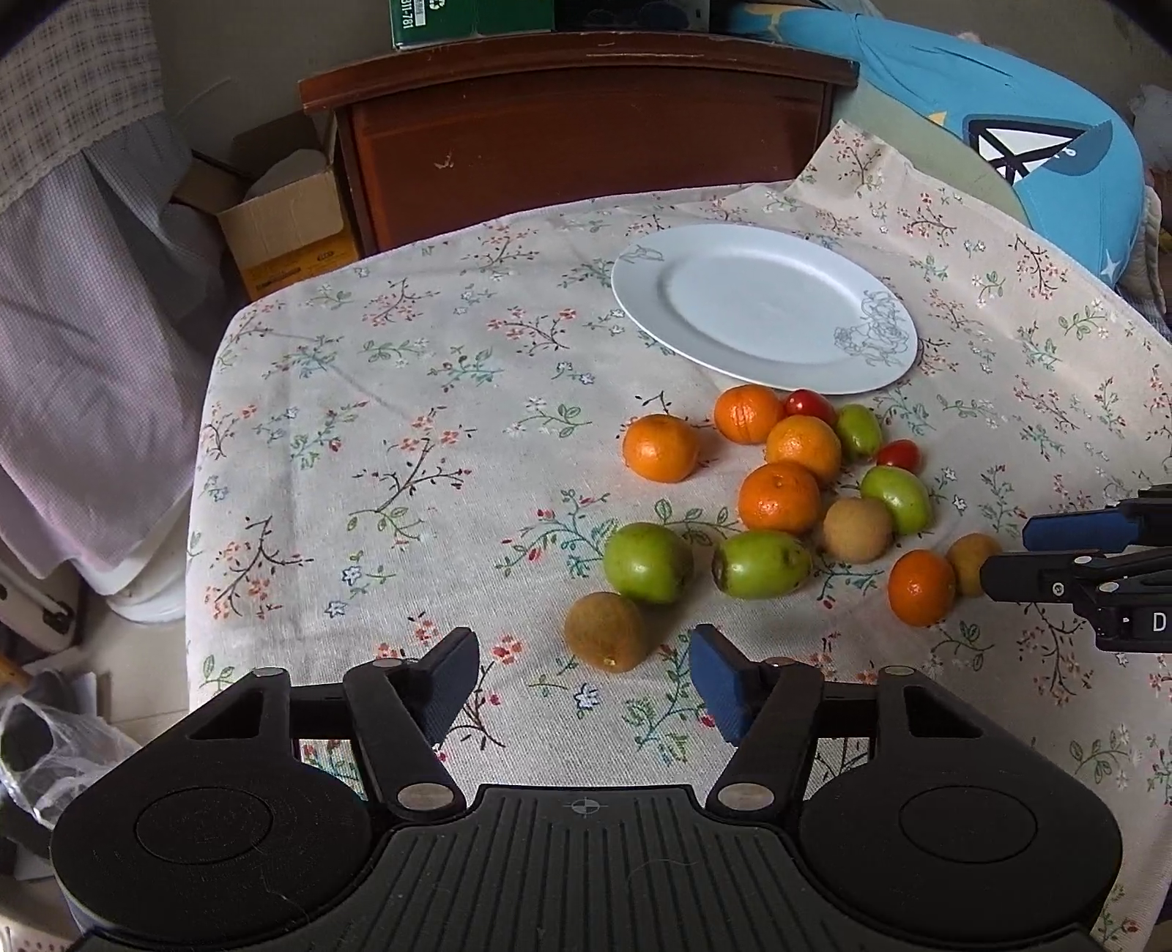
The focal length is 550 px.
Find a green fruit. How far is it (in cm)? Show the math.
Location: (644, 556)
Edge pixels: (603, 551), (692, 573)
Apparent span = √((692 − 603)² + (573 − 551)²) = 92 px
Actual span ≈ 3.3 cm
Depth = focal length × actual span ÷ apparent span = 550 × 3.3 ÷ 92 = 19.7 cm
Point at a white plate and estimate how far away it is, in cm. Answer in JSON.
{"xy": [759, 305], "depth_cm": 33.0}
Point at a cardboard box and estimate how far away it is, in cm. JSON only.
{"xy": [286, 236], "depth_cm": 43.5}
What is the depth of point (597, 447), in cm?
25.7
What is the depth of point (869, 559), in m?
0.202
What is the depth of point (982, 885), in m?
0.036
